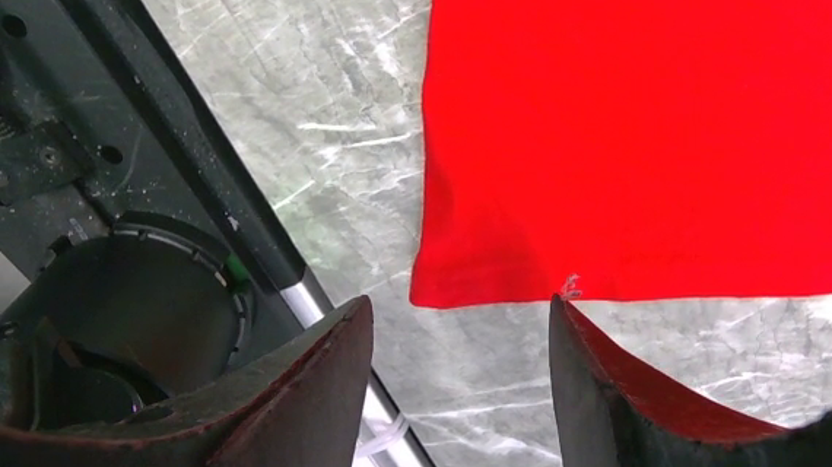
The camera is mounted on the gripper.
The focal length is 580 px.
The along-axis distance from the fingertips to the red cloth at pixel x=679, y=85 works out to 0.08 m.
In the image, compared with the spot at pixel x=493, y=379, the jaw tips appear higher.
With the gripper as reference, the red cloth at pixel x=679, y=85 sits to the right.
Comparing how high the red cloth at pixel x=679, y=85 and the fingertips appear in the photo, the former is higher.
